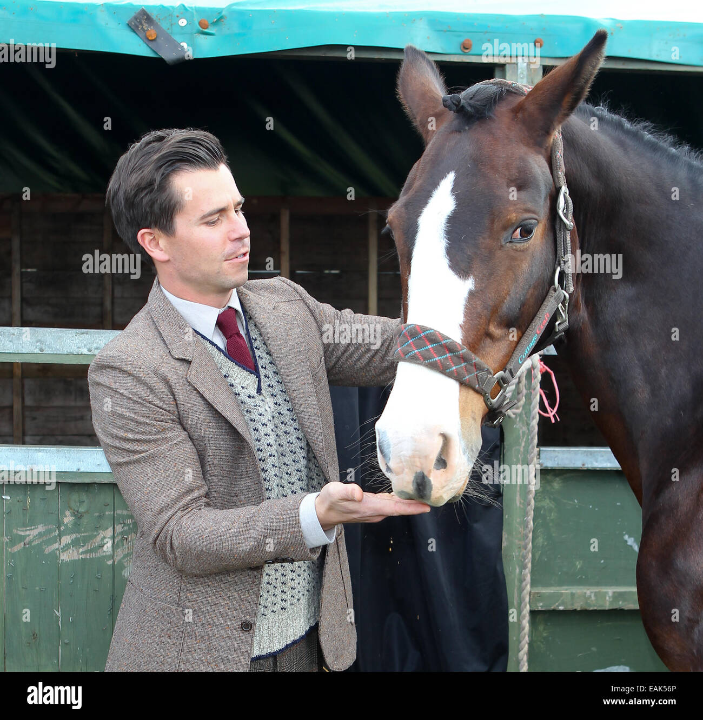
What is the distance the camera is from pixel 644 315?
1.67m

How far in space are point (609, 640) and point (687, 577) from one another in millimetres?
1488

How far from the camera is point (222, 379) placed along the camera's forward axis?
1617 millimetres

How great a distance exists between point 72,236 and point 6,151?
1903 mm

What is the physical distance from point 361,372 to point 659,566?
0.96 m

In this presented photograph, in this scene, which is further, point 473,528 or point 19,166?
point 19,166

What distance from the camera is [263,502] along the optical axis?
152 centimetres

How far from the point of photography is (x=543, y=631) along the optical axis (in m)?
2.79

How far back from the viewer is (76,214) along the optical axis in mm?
6094

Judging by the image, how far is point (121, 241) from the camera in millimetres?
6168

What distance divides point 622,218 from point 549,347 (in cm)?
97

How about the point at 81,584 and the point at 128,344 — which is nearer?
the point at 128,344

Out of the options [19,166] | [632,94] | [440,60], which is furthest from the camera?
[19,166]

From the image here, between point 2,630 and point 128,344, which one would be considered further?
point 2,630

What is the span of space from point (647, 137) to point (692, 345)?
23.2 inches

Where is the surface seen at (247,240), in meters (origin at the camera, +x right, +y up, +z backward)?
(-0.28, 0.33, -1.76)

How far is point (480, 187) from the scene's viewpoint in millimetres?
1400

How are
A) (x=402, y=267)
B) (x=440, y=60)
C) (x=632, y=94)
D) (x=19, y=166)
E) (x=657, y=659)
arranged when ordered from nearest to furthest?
(x=402, y=267) < (x=440, y=60) < (x=657, y=659) < (x=632, y=94) < (x=19, y=166)

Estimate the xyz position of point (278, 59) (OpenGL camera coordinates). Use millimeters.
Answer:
(-354, 1464, -3139)

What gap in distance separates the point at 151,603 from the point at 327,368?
821mm

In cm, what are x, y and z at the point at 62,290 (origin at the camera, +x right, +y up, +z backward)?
(-277, 67, -617)

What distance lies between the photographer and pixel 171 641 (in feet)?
5.20

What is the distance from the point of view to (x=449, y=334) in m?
1.33
